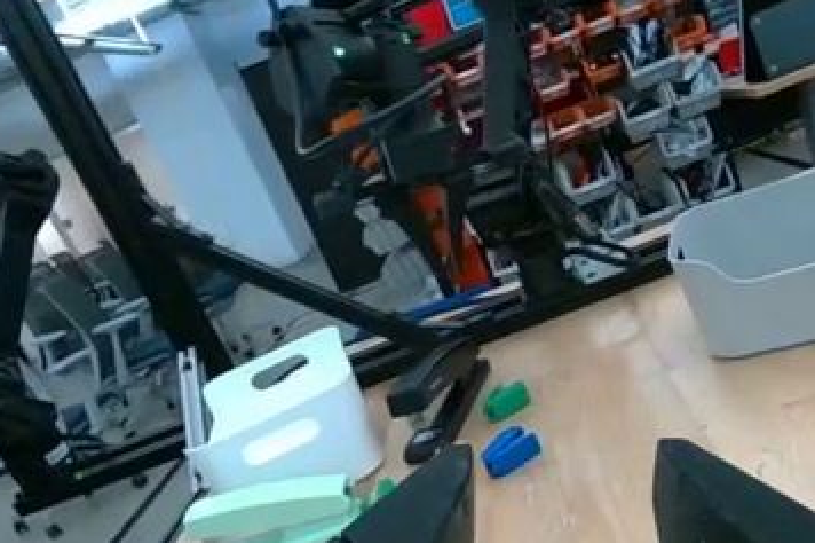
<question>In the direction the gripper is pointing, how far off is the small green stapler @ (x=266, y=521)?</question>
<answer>33.0 centimeters.</answer>
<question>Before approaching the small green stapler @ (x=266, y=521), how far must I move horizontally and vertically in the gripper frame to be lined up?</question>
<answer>Left: 16.3 centimeters, down: 23.1 centimeters.</answer>
